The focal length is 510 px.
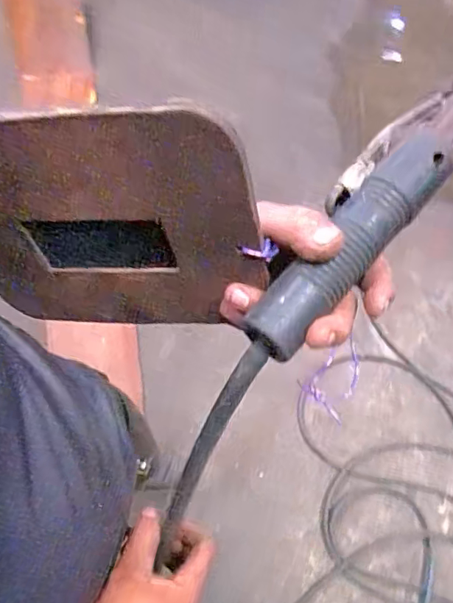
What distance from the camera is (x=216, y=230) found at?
0.312m

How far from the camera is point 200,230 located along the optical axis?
313 millimetres

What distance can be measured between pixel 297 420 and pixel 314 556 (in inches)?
15.05

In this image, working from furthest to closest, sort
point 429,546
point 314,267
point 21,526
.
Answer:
point 429,546 → point 21,526 → point 314,267

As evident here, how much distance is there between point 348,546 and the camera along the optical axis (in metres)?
1.302

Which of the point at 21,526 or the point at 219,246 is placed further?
the point at 21,526

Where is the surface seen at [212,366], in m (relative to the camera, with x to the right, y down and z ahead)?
(-0.036, 0.178, 1.348)

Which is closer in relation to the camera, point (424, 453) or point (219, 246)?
point (219, 246)

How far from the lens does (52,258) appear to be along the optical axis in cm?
35.9

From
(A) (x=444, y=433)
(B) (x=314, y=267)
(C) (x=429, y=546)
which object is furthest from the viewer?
(A) (x=444, y=433)

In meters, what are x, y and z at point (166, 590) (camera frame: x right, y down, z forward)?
(-0.049, 0.233, 0.383)

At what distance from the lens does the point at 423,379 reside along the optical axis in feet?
4.884

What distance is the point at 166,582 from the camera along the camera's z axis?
0.387 meters

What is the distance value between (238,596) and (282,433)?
18.38 inches

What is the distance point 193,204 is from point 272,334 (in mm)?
86

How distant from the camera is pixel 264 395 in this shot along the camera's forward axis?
4.754 feet

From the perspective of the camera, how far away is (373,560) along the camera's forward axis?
1283 millimetres

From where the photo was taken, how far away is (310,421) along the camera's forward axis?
1.425m

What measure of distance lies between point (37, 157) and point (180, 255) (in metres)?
0.094

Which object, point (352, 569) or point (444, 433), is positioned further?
point (444, 433)

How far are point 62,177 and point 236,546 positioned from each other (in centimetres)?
131.0

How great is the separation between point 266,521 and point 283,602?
22.1 centimetres

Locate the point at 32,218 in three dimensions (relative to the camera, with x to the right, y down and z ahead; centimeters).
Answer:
(-12.0, -4.9, 33.6)
